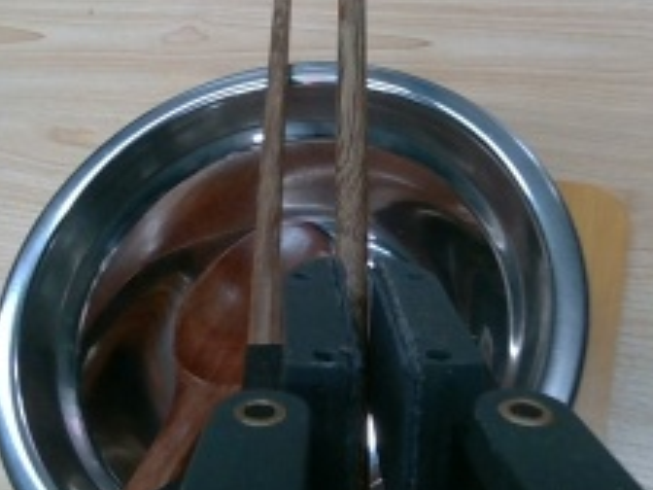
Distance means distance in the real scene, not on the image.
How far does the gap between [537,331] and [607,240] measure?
0.068m

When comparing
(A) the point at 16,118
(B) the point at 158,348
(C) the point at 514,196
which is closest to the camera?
(C) the point at 514,196

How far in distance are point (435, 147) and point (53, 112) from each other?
173 millimetres

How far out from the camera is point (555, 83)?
0.220 m

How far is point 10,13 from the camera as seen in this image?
0.988 ft

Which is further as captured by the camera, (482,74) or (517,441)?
(482,74)

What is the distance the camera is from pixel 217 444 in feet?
0.210

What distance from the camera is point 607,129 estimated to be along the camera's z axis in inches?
8.13

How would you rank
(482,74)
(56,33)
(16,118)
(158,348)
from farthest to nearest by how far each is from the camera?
(56,33), (16,118), (482,74), (158,348)

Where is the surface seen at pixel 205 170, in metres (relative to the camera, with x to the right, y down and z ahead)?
(-0.035, -0.022, 0.184)

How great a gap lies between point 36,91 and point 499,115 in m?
0.191

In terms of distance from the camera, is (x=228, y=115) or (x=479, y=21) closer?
(x=228, y=115)

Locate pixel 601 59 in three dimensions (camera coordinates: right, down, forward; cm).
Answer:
(9.3, -6.3, 22.1)

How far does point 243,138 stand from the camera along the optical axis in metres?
0.182

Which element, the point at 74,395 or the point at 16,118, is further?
the point at 16,118

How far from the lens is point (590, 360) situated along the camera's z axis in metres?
0.169

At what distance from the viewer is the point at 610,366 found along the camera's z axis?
0.168 meters

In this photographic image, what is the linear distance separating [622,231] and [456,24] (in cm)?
10.4

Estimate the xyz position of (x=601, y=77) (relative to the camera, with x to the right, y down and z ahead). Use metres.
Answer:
(0.092, -0.056, 0.217)

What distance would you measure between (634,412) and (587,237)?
5.1 centimetres

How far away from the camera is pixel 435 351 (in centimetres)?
7.8

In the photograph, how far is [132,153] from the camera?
0.174 metres

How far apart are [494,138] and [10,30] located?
24.8cm
